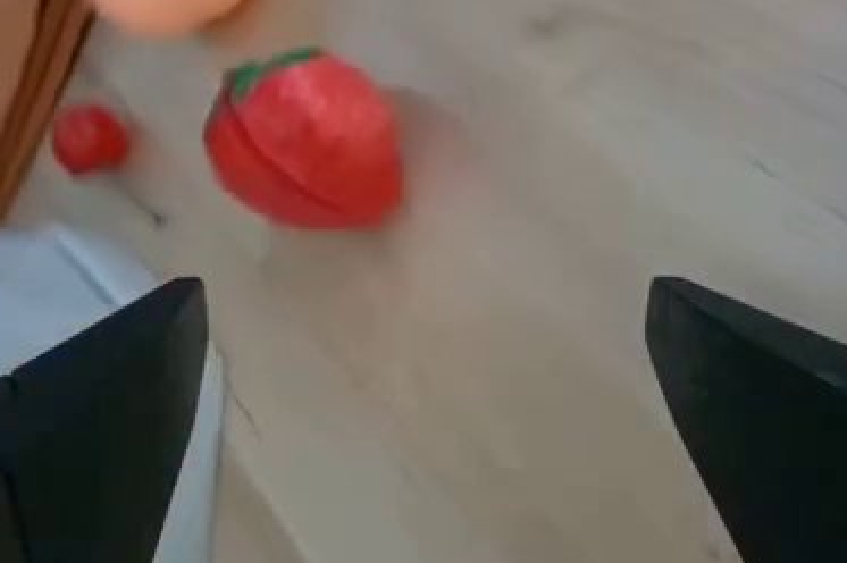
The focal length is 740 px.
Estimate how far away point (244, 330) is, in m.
0.214
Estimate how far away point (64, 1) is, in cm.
27.5
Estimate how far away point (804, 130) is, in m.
0.141
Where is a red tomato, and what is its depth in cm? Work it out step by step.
Pixel: (91, 132)
Opposite edges: (54, 144), (127, 130)
Size in pixels = √((127 - 54)² + (144 - 130)²) = 74 px
Physical size ≈ 2.4 cm
Distance = focal length × physical size / size in pixels = 740 × 2.4 / 74 = 24.0 cm
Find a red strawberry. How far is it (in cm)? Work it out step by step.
Pixel: (303, 148)
Opposite edges: (205, 138), (396, 138)
Size in pixels = 396 - 205 = 191 px
Physical size ≈ 4.5 cm
Distance = focal length × physical size / size in pixels = 740 × 4.5 / 191 = 17.4 cm
